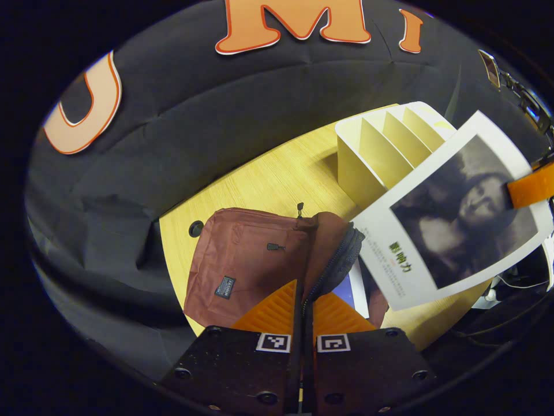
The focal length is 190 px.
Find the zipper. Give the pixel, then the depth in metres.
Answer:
(337,263), 0.124 metres

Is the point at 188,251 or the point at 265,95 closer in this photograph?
the point at 265,95

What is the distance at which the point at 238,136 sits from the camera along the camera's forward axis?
43.0 centimetres

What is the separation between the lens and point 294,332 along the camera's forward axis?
71mm

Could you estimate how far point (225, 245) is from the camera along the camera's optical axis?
35.5 cm

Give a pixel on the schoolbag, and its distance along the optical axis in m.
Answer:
(245, 259), 0.342 m

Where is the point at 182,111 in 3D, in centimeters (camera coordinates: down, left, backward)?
(-21.7, 19.6, -28.7)

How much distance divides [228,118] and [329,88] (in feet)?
0.93

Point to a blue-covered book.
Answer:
(351, 287)

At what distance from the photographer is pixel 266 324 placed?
0.08 meters

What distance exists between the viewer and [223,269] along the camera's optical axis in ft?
1.11

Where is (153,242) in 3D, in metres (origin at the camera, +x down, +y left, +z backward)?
(0.136, 0.447, -0.543)

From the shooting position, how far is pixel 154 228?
0.55m

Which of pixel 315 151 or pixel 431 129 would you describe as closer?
pixel 431 129

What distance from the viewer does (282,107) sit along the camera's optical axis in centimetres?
39.9

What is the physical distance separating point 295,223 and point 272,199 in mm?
152

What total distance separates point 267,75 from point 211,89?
0.12m

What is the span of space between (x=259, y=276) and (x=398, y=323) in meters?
0.33

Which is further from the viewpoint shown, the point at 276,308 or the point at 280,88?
the point at 280,88

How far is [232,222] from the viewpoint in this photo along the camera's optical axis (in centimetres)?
36.5
